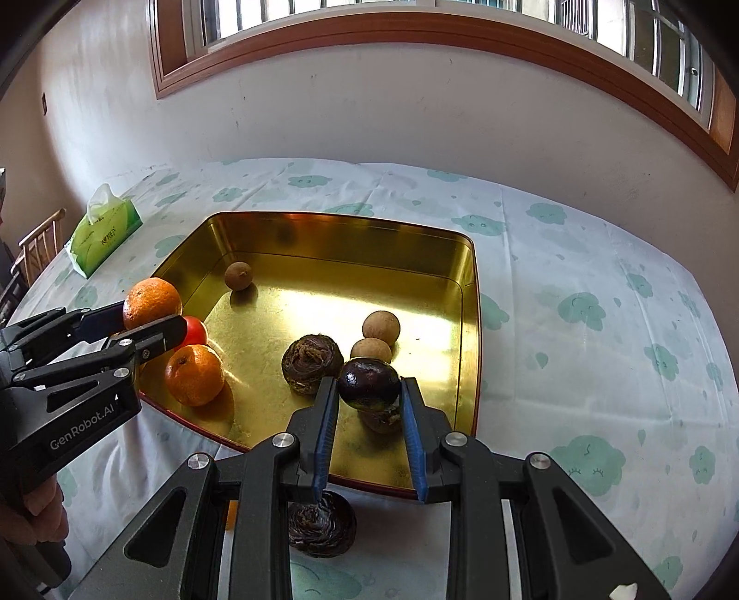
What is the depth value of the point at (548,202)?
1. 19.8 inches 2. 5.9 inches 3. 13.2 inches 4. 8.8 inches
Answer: 3
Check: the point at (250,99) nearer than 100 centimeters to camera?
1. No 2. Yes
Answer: 2
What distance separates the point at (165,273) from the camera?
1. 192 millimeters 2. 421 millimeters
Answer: 1
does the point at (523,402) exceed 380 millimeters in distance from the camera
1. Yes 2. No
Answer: 2
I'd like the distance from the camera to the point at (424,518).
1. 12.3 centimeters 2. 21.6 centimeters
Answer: 1
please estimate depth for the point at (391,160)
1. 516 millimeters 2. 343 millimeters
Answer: 1
